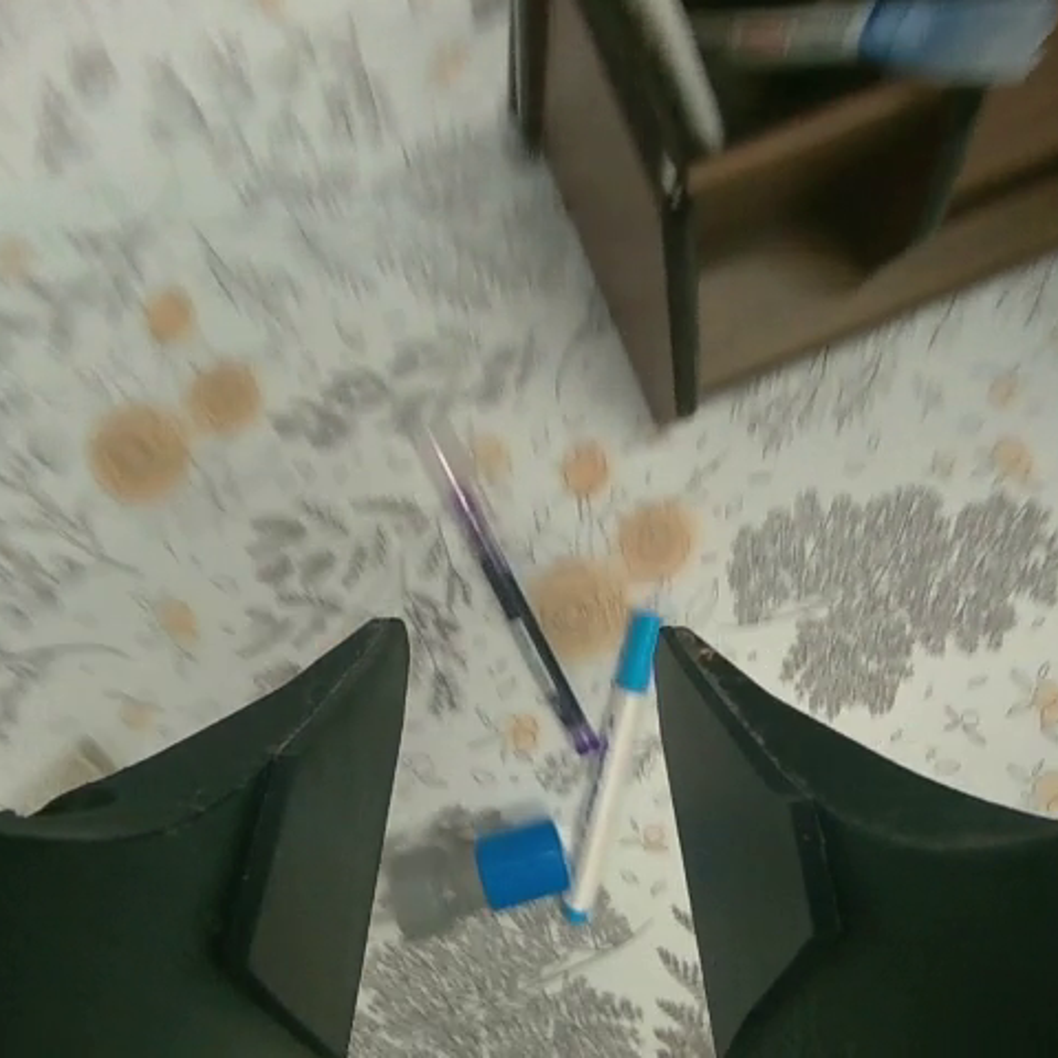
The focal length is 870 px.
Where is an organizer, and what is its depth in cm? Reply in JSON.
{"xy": [893, 192], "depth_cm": 24.8}
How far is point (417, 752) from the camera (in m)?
0.339
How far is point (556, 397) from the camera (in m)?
0.335
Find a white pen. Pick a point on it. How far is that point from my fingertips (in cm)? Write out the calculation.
Where the fingertips would meet: at (528, 641), depth ~ 14.9 cm
White pen: at (605, 810), depth ~ 33.3 cm
Forward = object depth - fingertip depth = 33.3 - 14.9 = 18.4 cm
Right of the fingertips ~ 2.8 cm
Down from the fingertips ~ 8.7 cm
Total distance = sqrt(forward**2 + right**2 + down**2) = sqrt(18.4**2 + 2.8**2 + 8.7**2) = 20.5 cm
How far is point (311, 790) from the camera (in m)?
0.088
